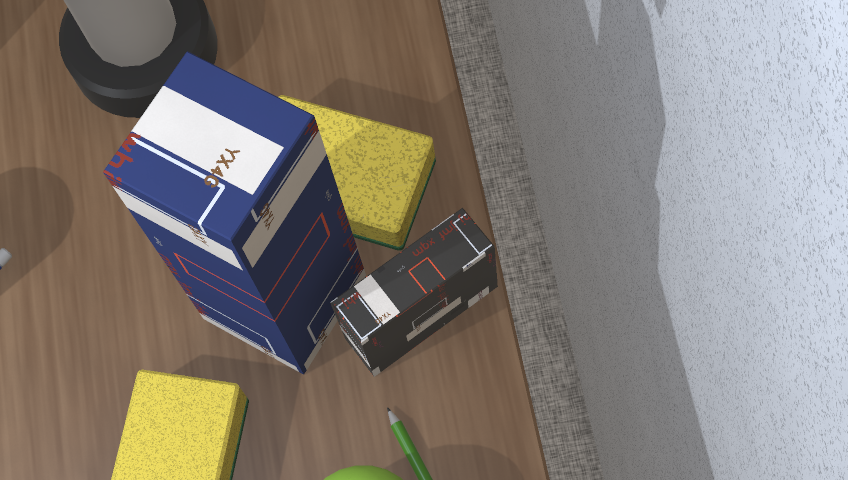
estimated depth of the box @ (417, 292):
3 ft.
estimated depth of the spot at pixel (478, 123):
6 ft.
estimated depth of the spot at pixel (476, 98):
6 ft.
estimated depth of the spot at pixel (472, 81):
6 ft.
estimated depth of the spot at pixel (449, 117):
3 ft.
estimated depth of the spot at pixel (512, 270):
6 ft.
spatial distance the spot at pixel (512, 270) to the box @ (417, 292):
3 ft.
Euclidean distance the spot at pixel (472, 81) to the spot at pixel (310, 231):
4 ft.
